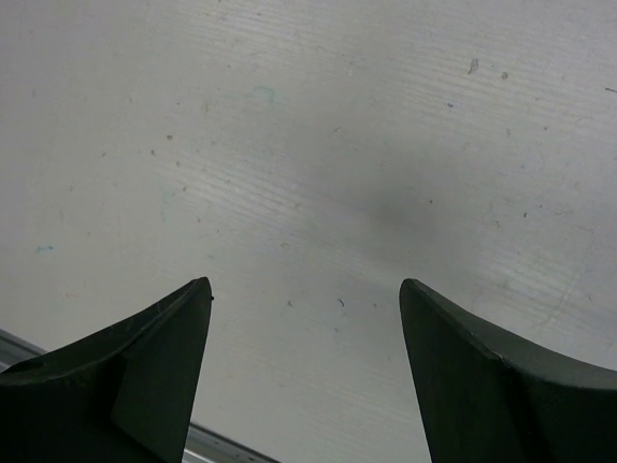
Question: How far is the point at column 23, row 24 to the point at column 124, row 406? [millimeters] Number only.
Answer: 282

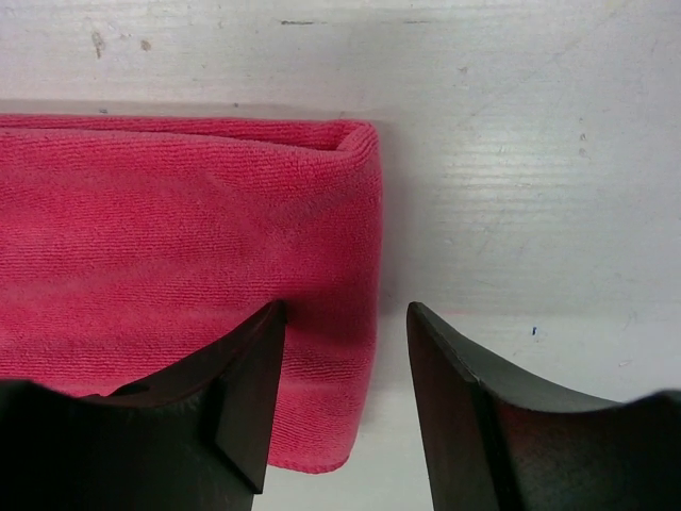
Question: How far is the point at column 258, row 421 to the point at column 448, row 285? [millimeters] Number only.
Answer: 89

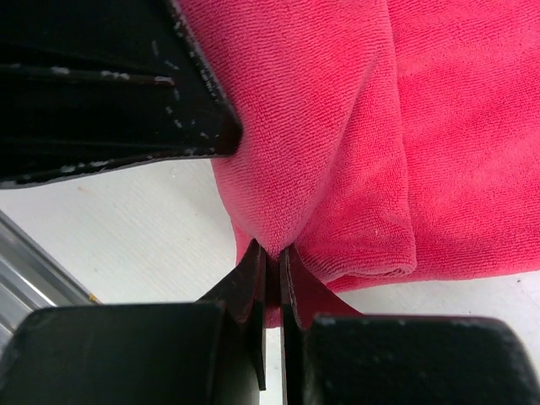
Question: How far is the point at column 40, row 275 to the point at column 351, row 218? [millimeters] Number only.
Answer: 213

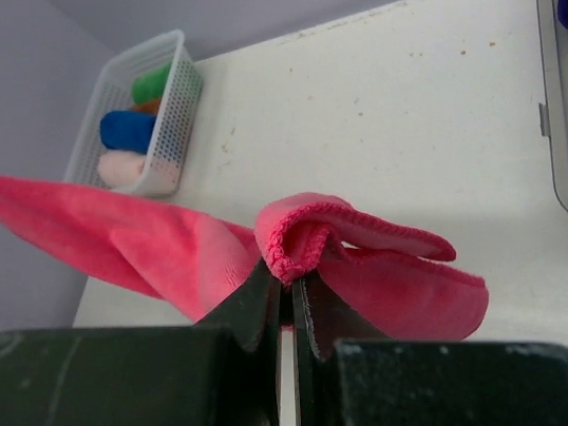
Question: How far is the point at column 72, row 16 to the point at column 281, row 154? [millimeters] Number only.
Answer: 572

